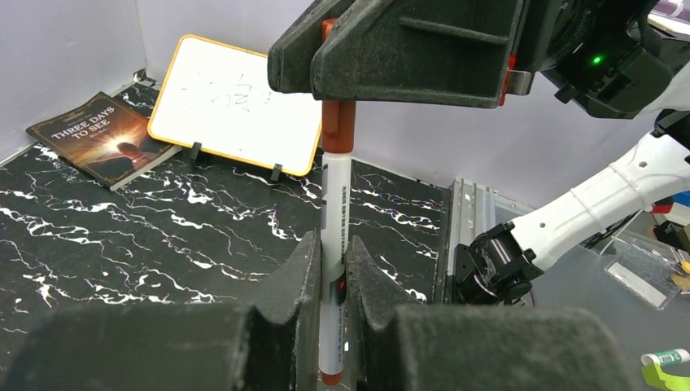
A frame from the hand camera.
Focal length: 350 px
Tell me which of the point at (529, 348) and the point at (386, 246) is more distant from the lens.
the point at (386, 246)
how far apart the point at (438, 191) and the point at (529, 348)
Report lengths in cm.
about 72.5 cm
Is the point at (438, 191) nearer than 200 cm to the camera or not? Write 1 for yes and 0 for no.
1
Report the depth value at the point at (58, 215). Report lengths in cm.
about 50.4 cm
